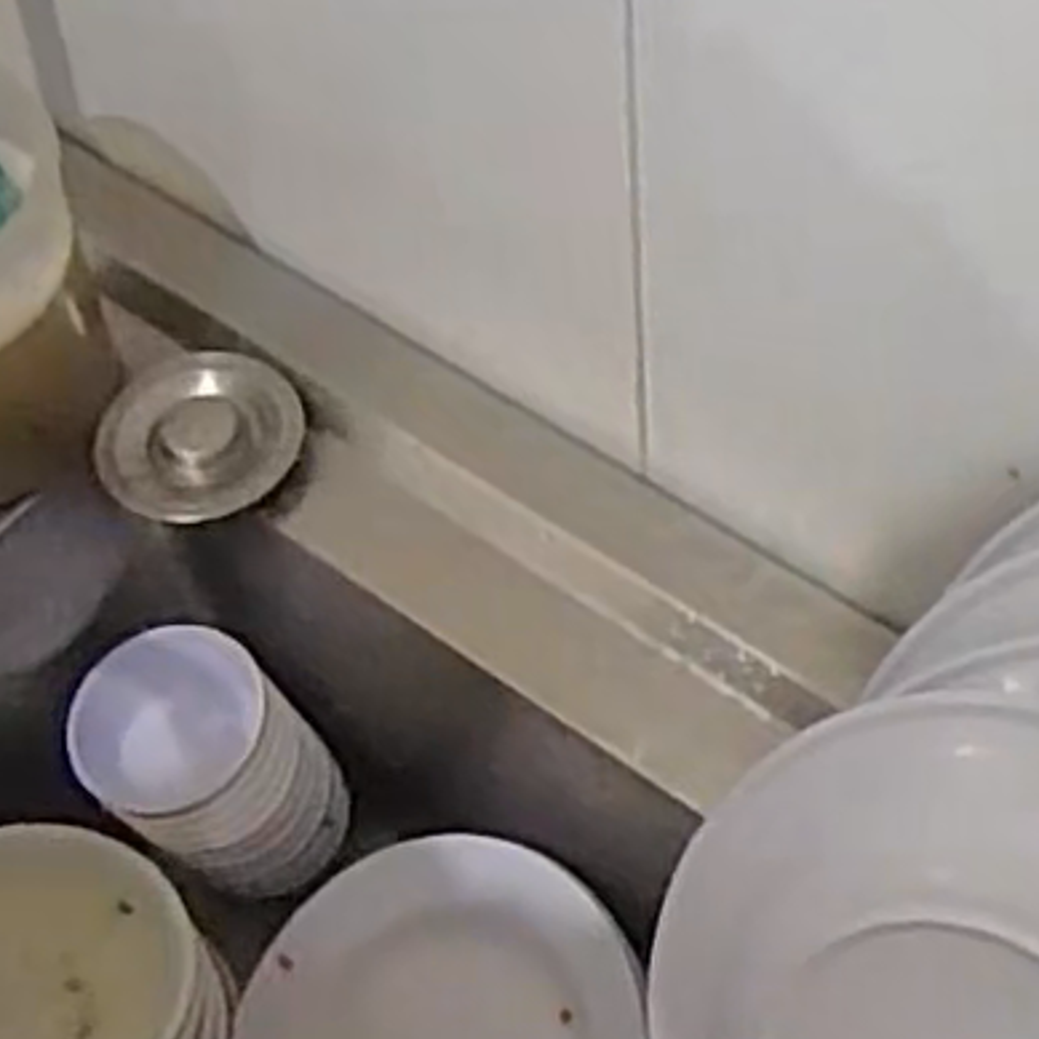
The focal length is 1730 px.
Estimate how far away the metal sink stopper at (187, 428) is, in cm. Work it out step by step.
Opposite edges: (93, 440), (307, 438)
True size ≈ 9.0 cm
Size in pixels = sqrt((307 - 93)^2 + (440 - 438)^2) = 214 px
Distance from the camera = focal length * true size / size in pixels = 1730 * 9.0 / 214 = 72.8 cm
